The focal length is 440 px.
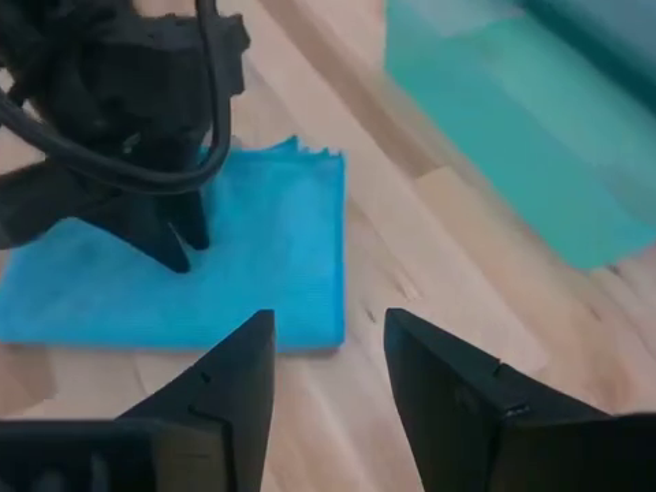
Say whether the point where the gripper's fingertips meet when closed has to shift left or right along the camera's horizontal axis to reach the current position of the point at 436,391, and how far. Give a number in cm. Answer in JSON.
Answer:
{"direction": "right", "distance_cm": 1.9}

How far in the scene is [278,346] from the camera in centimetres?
25.9

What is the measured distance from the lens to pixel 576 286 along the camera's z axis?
30.3cm

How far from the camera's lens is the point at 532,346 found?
28.0 cm

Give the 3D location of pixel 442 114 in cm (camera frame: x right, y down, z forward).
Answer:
(8.7, -10.2, 35.1)

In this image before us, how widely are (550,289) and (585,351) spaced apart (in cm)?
4.3

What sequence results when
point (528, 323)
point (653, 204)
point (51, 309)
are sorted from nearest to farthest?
point (51, 309) < point (528, 323) < point (653, 204)

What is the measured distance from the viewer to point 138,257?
27.4 centimetres

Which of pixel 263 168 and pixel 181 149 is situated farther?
pixel 263 168

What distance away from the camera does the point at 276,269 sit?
0.282 metres

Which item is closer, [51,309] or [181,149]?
[181,149]

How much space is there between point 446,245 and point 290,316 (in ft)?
0.388

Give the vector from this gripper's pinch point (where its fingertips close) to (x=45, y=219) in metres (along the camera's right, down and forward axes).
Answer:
(-0.119, -0.030, 0.066)

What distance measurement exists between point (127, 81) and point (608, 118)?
0.375 m

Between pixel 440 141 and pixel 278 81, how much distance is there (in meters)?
0.142

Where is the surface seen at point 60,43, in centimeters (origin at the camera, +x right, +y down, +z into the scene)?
(-11.3, -8.6, 17.7)

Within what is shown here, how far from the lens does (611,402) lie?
26.9cm

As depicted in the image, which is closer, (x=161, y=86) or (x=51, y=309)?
(x=161, y=86)

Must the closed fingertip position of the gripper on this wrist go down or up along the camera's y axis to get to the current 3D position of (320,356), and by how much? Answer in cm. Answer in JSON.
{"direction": "down", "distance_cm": 4.6}

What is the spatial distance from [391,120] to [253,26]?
16.2 centimetres

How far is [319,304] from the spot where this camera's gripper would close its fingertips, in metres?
0.165

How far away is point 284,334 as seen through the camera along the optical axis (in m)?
0.262

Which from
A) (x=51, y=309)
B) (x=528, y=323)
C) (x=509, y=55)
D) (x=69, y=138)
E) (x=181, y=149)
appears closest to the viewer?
(x=69, y=138)

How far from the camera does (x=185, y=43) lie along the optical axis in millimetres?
183

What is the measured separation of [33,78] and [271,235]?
16.0 centimetres

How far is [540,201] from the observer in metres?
0.306

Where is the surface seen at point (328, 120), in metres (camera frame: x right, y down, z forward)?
(-0.001, -0.099, 0.353)
